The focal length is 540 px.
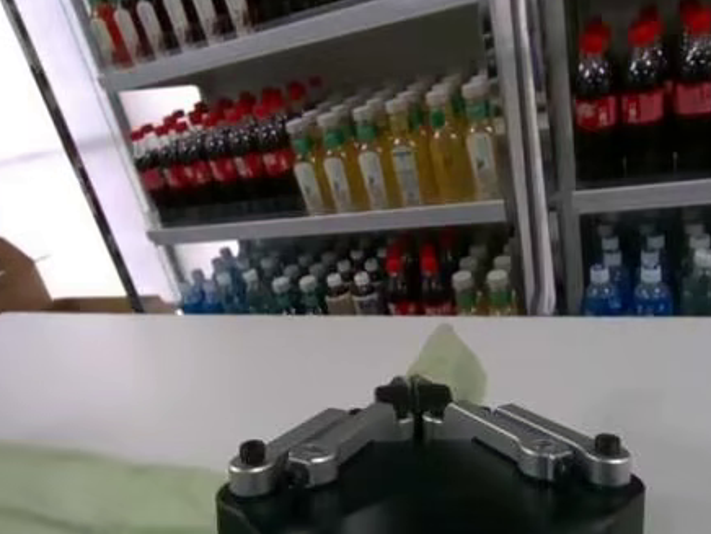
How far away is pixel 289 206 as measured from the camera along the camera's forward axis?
115.5 cm

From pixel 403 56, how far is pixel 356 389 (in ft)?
3.284

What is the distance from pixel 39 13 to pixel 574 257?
6.974 ft

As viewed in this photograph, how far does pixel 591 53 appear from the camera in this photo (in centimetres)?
78.2

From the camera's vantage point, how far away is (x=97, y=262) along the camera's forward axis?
2554 millimetres

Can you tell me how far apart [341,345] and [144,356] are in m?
0.207

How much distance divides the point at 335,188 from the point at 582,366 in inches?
30.71

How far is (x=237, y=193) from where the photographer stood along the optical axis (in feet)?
3.932

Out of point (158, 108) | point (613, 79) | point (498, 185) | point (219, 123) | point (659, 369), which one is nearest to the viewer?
point (659, 369)

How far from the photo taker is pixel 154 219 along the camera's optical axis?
4.459 ft

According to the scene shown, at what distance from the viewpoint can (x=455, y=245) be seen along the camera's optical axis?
113.2 centimetres

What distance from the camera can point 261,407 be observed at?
0.403 m

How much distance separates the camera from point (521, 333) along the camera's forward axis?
40.1 cm

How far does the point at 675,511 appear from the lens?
23.7 cm

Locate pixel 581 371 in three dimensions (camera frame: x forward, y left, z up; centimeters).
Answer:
(34.4, -14.9, -6.9)

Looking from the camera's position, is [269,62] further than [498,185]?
Yes

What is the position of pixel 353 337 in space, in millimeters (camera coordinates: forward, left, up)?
(462, 1, -60)

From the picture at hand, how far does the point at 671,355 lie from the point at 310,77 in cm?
110.9

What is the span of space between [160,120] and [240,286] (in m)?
0.991

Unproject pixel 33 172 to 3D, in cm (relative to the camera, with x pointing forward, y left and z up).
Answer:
(248.0, 140.3, 41.3)

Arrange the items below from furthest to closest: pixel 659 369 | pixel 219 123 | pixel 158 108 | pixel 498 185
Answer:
pixel 158 108
pixel 219 123
pixel 498 185
pixel 659 369

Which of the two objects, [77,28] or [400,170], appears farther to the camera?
[77,28]

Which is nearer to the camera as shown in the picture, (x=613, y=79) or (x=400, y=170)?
(x=613, y=79)
